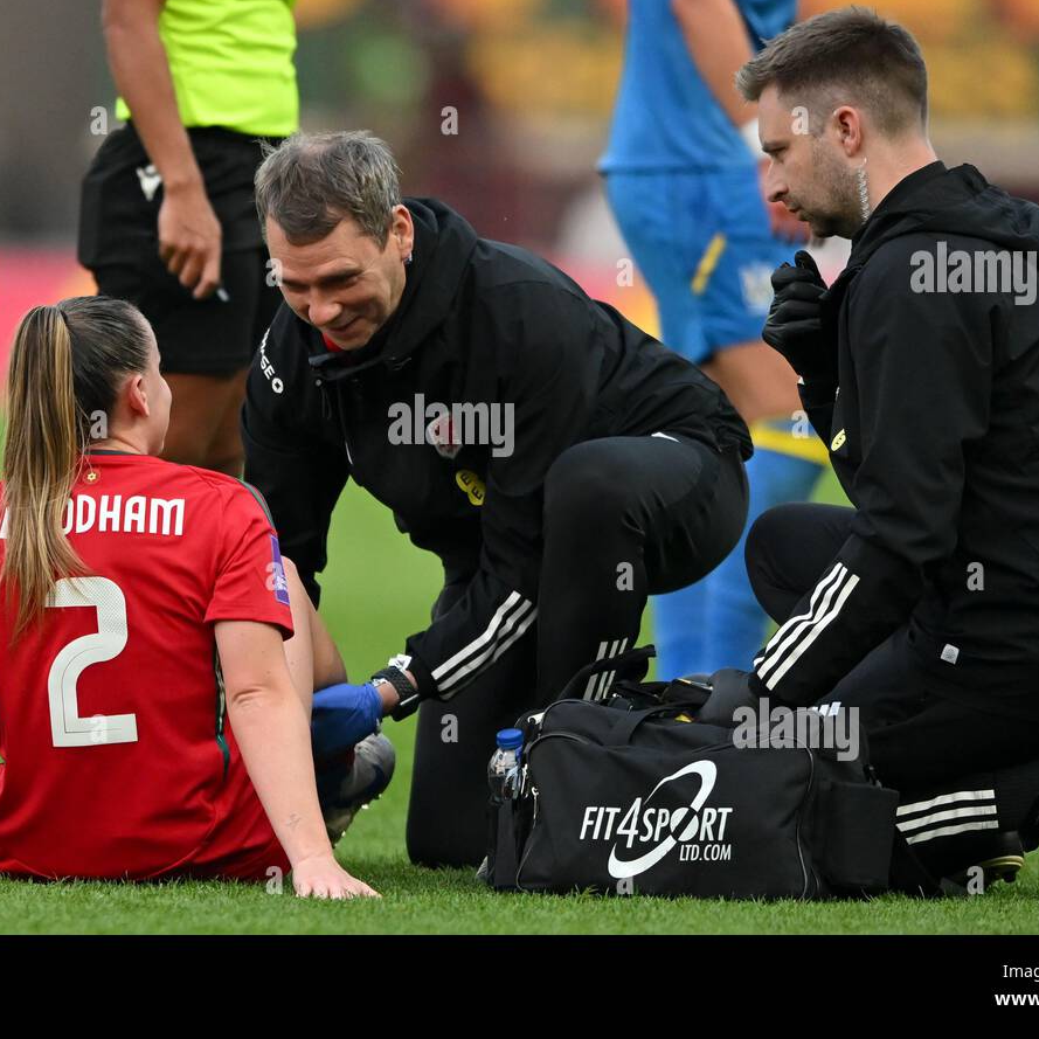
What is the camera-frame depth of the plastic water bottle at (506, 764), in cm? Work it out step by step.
Opposite edges: (507, 728), (503, 801)
Real span across the view ≈ 12.9 cm
Span in pixels = √((507 − 503)² + (801 − 728)²) = 73 px
Focal length ≈ 4410 px
Distance = focal length × real span / span in pixels = 4410 × 12.9 / 73 = 779.3 cm
